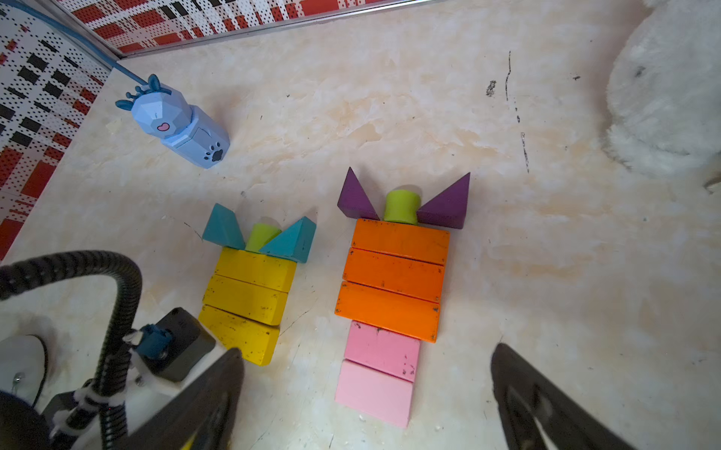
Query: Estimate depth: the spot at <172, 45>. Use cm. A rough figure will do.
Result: about 53 cm
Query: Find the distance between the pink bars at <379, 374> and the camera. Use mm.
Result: about 201 mm
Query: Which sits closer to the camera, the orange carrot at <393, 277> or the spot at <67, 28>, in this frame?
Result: the orange carrot at <393, 277>
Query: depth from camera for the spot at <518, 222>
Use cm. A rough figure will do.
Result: about 23 cm
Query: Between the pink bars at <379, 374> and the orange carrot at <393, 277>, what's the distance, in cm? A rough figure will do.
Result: about 7 cm
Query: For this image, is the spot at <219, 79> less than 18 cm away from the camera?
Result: no
